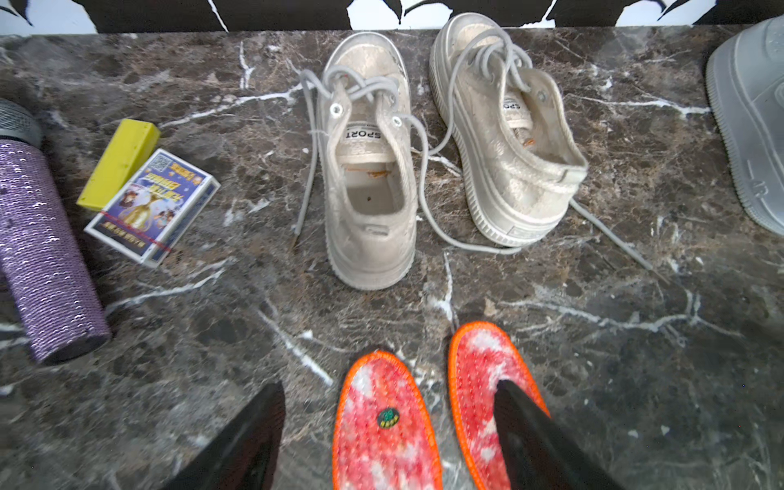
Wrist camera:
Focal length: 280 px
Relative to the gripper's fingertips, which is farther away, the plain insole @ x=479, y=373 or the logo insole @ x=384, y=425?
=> The plain insole.
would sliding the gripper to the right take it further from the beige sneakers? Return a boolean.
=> False
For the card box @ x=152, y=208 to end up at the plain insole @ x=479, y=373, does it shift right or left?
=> Right.
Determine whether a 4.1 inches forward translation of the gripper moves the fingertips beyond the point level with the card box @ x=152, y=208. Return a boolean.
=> False
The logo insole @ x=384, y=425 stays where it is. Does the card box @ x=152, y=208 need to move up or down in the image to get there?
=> Down.
